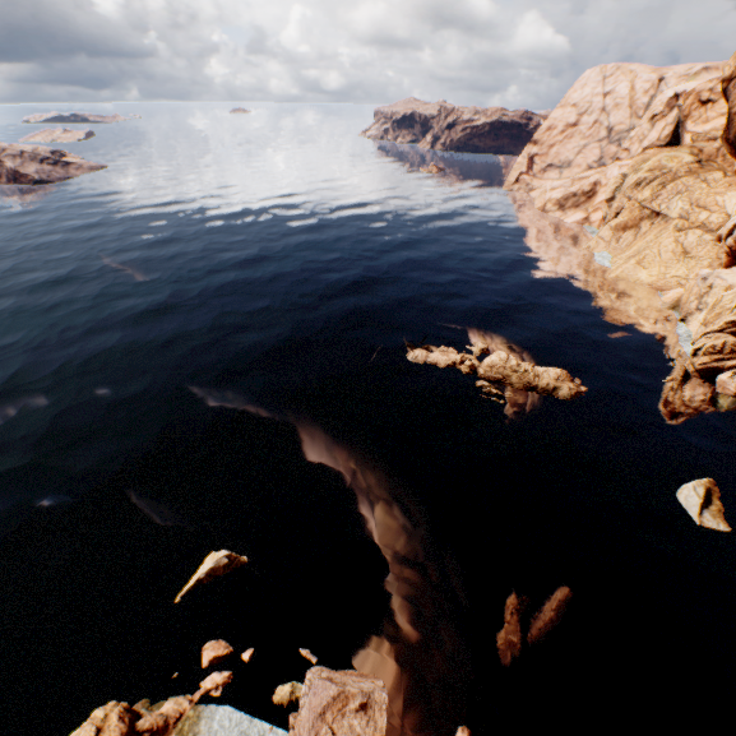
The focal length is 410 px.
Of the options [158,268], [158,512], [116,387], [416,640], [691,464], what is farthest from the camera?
[158,268]

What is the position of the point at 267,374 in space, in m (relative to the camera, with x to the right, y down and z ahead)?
(-10.26, 0.60, 41.67)

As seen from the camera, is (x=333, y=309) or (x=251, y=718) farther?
(x=333, y=309)

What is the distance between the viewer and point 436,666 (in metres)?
21.1

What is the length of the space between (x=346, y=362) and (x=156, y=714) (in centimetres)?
3073

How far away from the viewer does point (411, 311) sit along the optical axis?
5317 cm

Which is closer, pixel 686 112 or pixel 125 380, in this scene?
pixel 125 380

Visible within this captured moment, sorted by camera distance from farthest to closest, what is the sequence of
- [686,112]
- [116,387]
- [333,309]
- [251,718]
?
[686,112], [333,309], [116,387], [251,718]

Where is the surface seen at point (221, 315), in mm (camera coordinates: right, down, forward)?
(-18507, -6676, 51644)

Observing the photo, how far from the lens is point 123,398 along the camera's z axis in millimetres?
38267

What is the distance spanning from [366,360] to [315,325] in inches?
378

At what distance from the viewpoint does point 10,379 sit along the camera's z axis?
4037 centimetres

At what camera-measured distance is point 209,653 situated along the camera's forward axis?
829 inches

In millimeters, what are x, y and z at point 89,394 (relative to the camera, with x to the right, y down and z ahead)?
(-26330, 2489, 38642)

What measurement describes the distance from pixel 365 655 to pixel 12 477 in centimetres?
2904

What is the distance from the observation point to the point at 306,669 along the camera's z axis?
20942 mm

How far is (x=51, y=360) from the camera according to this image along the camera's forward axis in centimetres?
4320

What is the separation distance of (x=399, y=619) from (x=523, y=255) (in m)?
63.1

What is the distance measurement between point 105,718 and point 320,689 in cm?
953

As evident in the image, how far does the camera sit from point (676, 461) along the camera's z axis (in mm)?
32764

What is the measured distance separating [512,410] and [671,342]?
82.6 feet

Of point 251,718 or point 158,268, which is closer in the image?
point 251,718

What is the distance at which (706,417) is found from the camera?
122 ft
